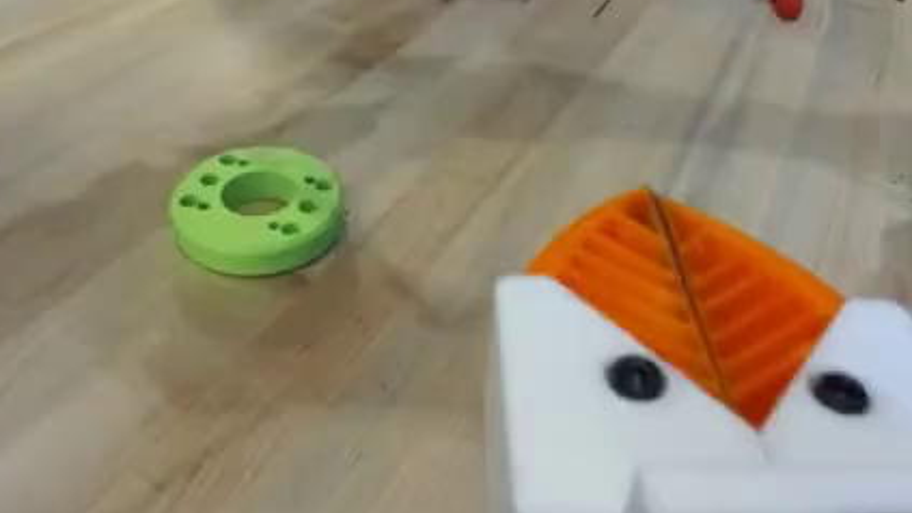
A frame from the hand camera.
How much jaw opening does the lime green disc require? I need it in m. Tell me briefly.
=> The true width of the lime green disc is 0.086 m.
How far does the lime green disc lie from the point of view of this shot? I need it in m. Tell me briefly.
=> The z-distance from the camera to the lime green disc is 0.398 m.
